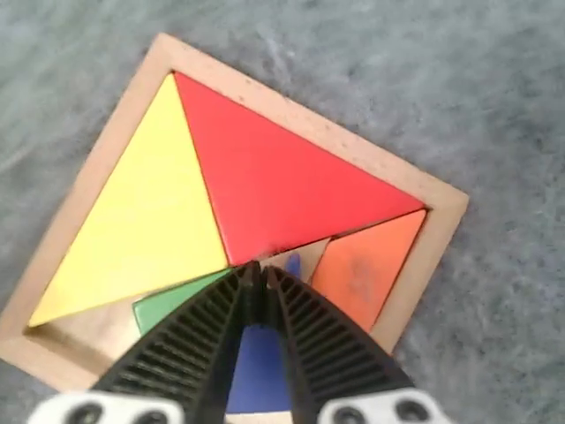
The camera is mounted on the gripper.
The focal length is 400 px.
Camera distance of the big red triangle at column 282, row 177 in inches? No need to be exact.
About 5 inches
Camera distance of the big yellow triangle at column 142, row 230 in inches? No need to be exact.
About 5 inches
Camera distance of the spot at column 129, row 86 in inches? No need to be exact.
About 5 inches
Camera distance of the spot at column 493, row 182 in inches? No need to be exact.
About 6 inches
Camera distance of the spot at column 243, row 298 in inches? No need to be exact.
About 4 inches
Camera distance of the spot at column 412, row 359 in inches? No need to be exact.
About 6 inches
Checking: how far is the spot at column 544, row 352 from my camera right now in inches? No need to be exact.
About 6 inches
